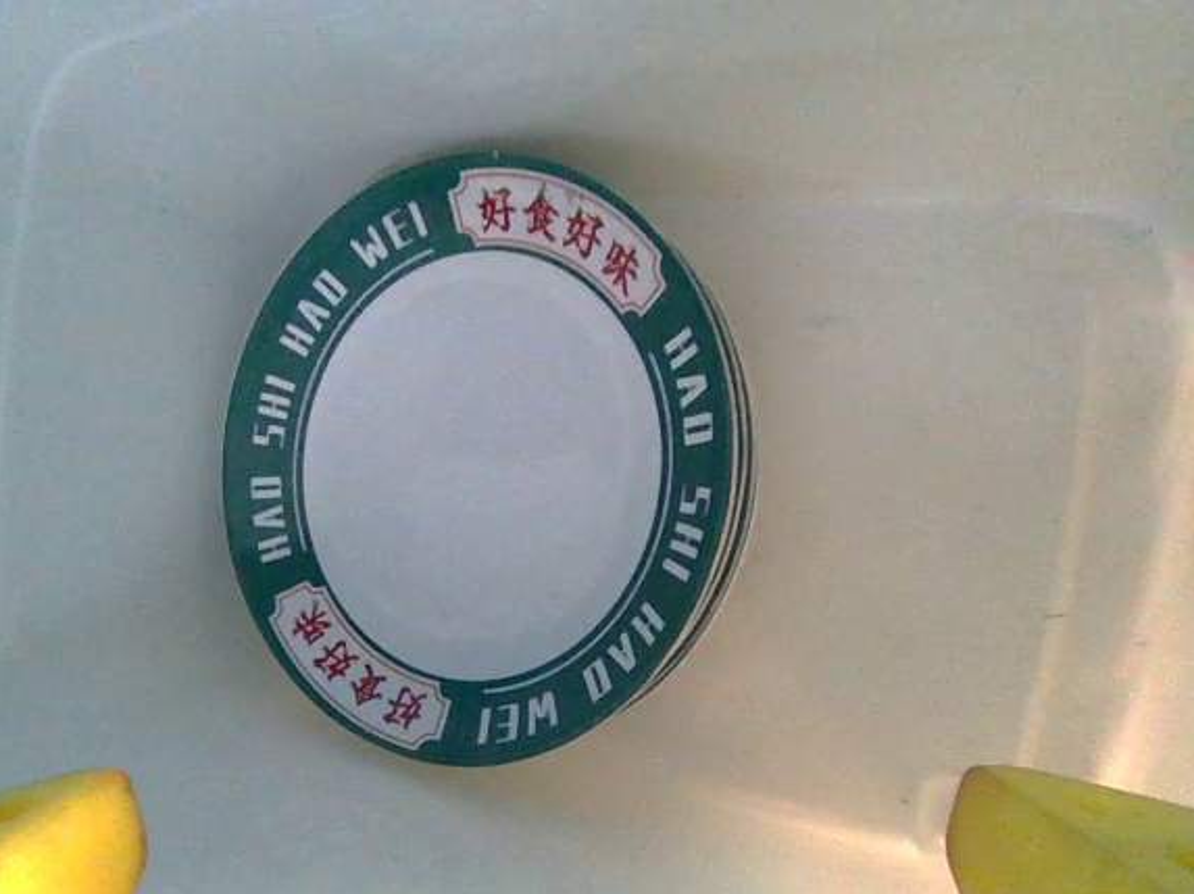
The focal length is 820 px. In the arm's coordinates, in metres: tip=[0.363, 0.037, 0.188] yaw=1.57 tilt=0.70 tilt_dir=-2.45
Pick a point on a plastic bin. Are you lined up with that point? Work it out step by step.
Plastic bin: at (905, 209)
Spot straight below the gripper: (817, 648)
Error right in the image ≈ 0.030 m
Error up in the image ≈ 0.129 m
Image right, in the arm's axes = (cos(yaw), sin(yaw)) = (cos(1.57), sin(1.57)) = (0.001, 1.000)
Image up, in the arm's axes = (-sin(yaw), cos(yaw)) = (-1.000, 0.001)
Move = error right * image right + error up * image up = 0.030 * (0.001, 1.000) + 0.129 * (-1.000, 0.001) = (-0.129, 0.030) m
New position = tip + move = (0.363, 0.037) + (-0.129, 0.030) = (0.234, 0.067) m
Length of the move = sqrt((-0.129)^2 + 0.030^2) = 0.132 m
Lined up (within 0.02 m)? 0.132 >= 0.02, so no
